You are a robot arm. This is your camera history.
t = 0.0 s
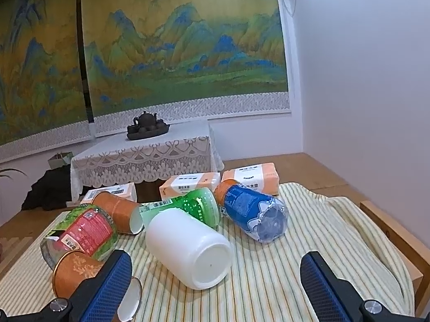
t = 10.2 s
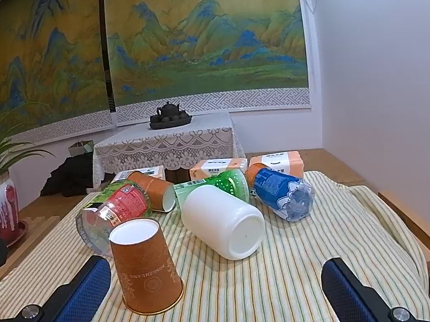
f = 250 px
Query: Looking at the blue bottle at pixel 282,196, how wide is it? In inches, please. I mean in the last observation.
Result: Best guess: 2.3 in.
